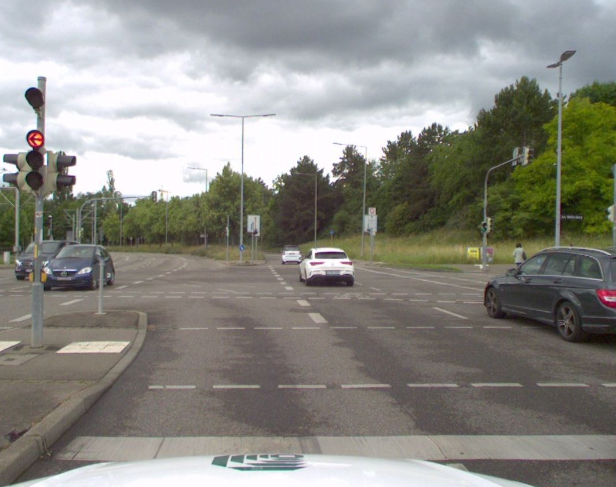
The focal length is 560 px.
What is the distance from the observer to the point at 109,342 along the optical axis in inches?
325

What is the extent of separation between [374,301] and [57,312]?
786 cm

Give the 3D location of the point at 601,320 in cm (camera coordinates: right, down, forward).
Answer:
(403, 106, 832)

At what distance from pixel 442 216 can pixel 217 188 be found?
27.3 meters

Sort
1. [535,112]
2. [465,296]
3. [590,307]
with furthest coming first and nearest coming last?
1. [535,112]
2. [465,296]
3. [590,307]

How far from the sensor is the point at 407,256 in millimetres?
44321

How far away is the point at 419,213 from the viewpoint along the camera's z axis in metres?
73.5

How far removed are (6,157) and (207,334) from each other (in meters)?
4.10

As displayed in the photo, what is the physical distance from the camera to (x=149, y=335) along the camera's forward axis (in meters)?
9.15

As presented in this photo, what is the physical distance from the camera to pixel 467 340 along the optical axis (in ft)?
29.1

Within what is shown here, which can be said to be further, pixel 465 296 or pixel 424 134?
pixel 424 134

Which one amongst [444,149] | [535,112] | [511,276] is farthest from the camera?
[444,149]

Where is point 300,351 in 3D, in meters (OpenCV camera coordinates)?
(-0.15, 1.48, 7.88)

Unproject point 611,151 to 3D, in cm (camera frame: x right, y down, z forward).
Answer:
(2394, -732, 4791)

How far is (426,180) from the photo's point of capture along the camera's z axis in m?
74.0

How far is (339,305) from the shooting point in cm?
1386

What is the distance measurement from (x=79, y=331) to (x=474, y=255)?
111 ft

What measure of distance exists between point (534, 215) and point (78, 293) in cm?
4140

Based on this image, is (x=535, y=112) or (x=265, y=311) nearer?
(x=265, y=311)

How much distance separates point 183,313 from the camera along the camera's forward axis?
11967mm

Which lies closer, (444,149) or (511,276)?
(511,276)

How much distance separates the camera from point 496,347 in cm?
836

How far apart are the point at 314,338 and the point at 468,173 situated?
177ft
